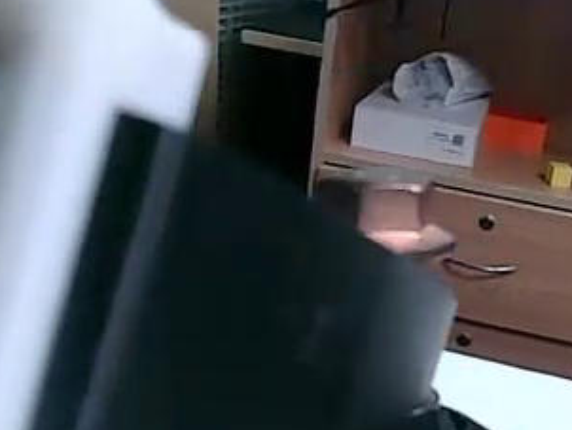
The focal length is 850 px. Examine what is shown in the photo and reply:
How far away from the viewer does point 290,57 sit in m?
1.72

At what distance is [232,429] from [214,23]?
152.1 cm

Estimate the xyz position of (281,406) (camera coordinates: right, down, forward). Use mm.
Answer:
(-1, 18, 80)

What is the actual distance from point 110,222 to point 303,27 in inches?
68.56

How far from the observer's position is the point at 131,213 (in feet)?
0.20

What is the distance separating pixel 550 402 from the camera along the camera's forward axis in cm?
41.7

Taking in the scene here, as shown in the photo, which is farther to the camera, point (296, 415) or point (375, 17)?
point (375, 17)

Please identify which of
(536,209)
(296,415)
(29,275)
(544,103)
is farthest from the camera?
(544,103)

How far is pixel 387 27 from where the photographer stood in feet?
4.42

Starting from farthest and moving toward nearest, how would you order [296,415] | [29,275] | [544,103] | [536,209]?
1. [544,103]
2. [536,209]
3. [296,415]
4. [29,275]

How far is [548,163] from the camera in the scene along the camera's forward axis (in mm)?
1201

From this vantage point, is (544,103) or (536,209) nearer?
(536,209)

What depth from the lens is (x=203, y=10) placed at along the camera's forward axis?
1.51m

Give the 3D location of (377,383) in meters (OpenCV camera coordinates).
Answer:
(0.010, 0.019, 0.096)

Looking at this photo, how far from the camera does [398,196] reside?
4.28 inches

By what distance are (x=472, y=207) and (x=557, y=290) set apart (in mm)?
168

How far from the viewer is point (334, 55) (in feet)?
3.84

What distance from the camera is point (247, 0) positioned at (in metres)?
1.83

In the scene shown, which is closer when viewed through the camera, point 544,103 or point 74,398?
point 74,398

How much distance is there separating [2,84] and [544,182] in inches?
46.22

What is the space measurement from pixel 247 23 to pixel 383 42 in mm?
440

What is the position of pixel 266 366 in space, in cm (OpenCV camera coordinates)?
(-0.2, 1.4, 7.7)
